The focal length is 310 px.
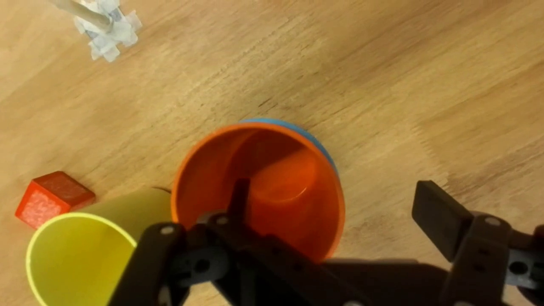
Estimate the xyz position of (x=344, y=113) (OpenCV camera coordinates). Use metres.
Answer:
(0.052, -0.030, 0.226)

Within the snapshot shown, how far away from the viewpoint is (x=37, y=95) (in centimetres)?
25.3

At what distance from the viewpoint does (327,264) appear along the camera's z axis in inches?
3.72

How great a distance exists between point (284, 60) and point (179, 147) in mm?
105

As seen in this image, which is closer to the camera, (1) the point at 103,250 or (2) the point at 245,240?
(2) the point at 245,240

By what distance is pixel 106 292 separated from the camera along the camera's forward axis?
215 mm

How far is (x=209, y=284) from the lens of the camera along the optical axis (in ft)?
0.882

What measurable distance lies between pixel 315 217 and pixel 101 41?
20.5 cm

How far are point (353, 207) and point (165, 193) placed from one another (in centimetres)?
14.7

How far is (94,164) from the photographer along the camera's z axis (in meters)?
0.259

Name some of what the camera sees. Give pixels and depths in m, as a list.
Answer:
- yellow cup (78, 259): 0.214 m

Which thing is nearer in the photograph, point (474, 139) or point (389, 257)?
point (474, 139)

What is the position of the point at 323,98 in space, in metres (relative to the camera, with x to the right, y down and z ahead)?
(0.037, -0.041, 0.226)

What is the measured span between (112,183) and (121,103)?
0.223 ft

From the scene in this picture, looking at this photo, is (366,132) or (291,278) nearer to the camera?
(291,278)

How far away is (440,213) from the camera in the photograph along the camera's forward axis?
0.137 metres

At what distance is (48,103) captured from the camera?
25.3 cm

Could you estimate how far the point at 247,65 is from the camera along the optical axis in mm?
228
